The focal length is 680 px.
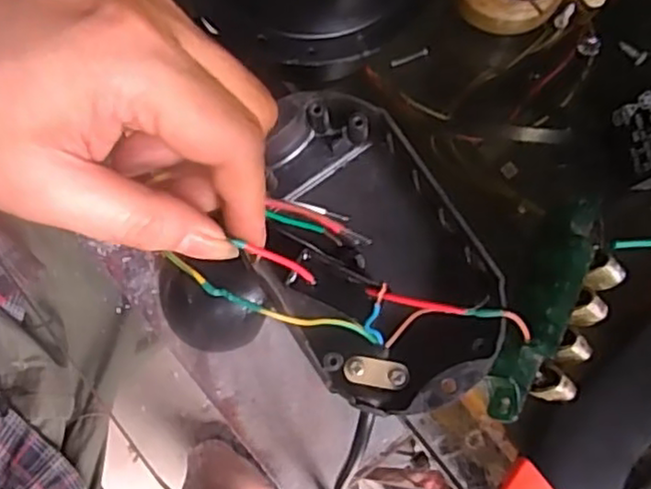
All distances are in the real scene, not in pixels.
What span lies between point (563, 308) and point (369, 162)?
97 mm

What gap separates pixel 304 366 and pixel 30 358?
20.8 cm

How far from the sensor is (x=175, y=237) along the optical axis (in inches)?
8.90

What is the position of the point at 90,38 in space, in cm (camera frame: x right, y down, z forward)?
(-6.4, -5.5, 18.6)

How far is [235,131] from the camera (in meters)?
0.21

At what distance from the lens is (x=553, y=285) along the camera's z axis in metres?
0.26

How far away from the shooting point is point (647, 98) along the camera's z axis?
30.8 centimetres

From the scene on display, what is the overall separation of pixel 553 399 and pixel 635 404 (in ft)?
0.11

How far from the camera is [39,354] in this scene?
0.47 meters

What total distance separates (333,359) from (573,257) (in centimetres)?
9.7

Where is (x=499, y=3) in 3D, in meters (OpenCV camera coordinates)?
(0.074, -0.103, 0.320)

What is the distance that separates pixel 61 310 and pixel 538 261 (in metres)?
0.41

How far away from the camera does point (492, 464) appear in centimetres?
28.0

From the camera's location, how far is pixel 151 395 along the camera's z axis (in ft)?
3.45

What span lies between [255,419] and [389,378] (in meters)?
0.16

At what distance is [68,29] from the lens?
0.18 metres

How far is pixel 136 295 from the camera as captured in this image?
1.336 ft

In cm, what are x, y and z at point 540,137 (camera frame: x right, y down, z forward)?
(9.9, -4.8, 33.8)
